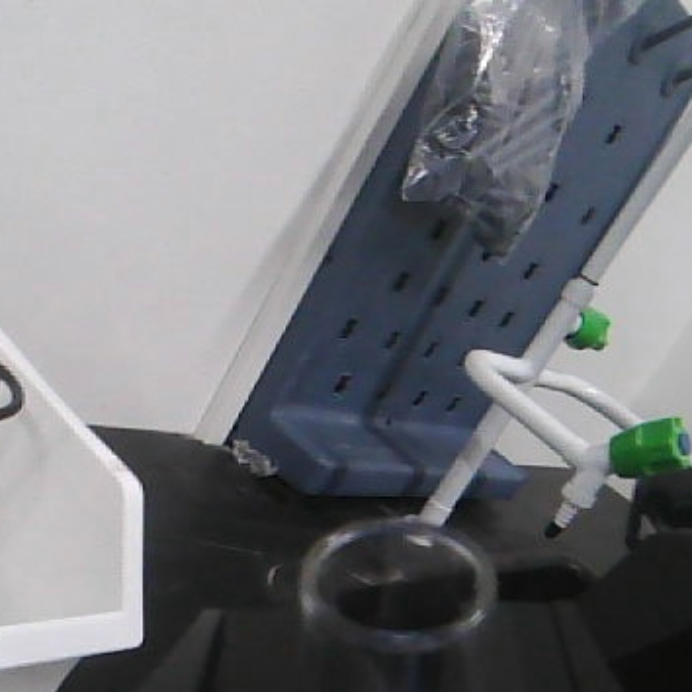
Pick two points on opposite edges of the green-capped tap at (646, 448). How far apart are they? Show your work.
Actual size: about 5.5 cm
Endpoints: (611, 456), (689, 439)
Size in pixels = sqrt((689 - 611)^2 + (456 - 439)^2) = 80 px
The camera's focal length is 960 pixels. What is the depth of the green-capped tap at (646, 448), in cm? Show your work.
Distance = focal length * actual size / size in pixels = 960 * 5.5 / 80 = 66.0 cm
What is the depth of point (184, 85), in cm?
64.2
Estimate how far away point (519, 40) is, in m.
0.748
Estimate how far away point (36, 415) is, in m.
0.492
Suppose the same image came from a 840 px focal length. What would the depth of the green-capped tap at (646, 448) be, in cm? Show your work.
Distance = focal length * actual size / size in pixels = 840 * 5.5 / 80 = 57.8 cm
